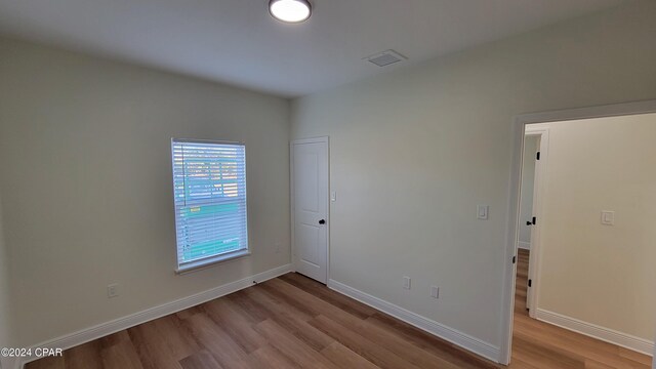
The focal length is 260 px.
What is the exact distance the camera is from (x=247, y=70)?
275 centimetres

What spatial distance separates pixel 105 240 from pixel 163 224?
0.50 meters

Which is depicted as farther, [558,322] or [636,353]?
[558,322]

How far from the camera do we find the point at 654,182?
2.28 m

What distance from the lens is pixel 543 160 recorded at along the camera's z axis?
282 cm

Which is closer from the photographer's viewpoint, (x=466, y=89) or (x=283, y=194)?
(x=466, y=89)

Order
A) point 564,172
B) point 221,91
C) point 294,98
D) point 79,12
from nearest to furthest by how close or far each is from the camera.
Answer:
point 79,12
point 564,172
point 221,91
point 294,98

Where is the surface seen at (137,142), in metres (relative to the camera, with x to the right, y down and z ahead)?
(-1.98, -0.43, 2.68)

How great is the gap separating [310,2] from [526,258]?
18.0 feet

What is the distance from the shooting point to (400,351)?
2357 millimetres

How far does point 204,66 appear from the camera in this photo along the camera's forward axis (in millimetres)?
2656

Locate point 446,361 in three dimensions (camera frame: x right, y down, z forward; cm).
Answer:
(102, 153, 223)

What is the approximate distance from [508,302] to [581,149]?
5.86 ft

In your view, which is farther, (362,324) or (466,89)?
(362,324)

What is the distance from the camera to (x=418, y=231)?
2.68 meters

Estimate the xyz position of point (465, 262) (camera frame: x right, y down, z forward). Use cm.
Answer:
(127, 72, 238)

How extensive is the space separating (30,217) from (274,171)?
2.46m

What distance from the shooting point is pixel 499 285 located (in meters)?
2.20

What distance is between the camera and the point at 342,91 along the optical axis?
10.8 ft

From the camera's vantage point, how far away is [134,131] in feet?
8.72

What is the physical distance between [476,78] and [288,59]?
67.3 inches

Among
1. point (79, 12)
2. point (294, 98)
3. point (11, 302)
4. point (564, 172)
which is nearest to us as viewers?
point (79, 12)

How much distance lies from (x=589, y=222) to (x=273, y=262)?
381cm
